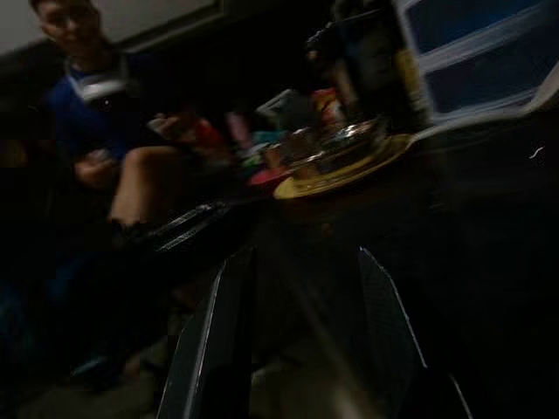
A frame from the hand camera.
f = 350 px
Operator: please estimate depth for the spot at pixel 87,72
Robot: 44.2 in
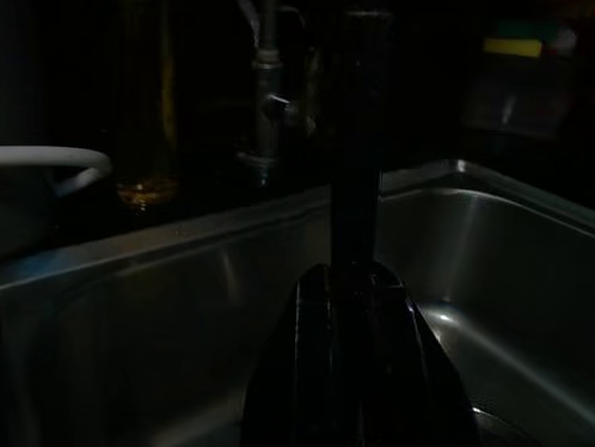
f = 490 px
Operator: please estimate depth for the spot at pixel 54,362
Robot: 12.3 in
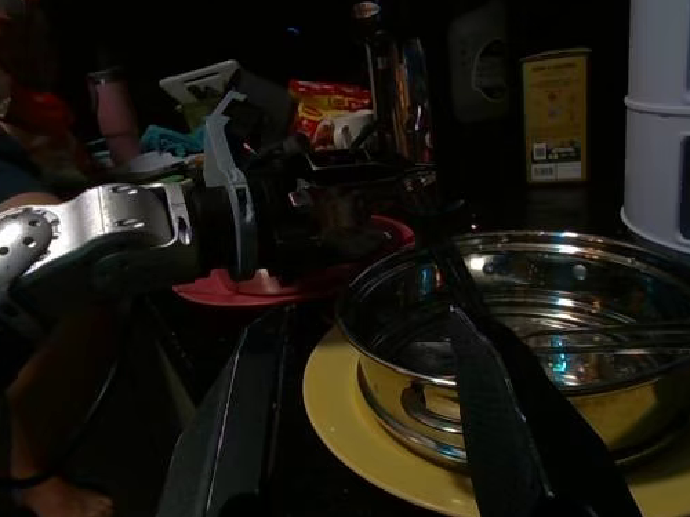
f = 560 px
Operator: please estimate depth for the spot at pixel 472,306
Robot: 11.9 in
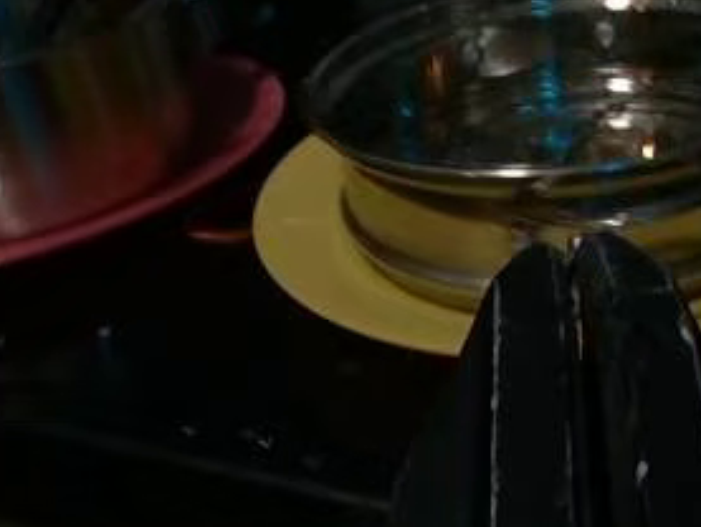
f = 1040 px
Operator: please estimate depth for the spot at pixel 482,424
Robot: 3.1 in
